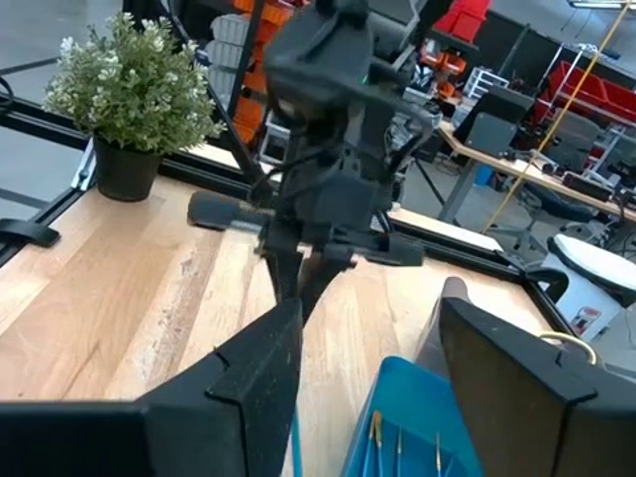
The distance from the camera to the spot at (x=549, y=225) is 3403 mm.
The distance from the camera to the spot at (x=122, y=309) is 413 mm.
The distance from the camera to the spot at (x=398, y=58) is 320 mm.
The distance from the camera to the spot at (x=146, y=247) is 505 mm.
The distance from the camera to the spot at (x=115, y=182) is 550 mm.
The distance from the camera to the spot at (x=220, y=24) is 2445 mm.
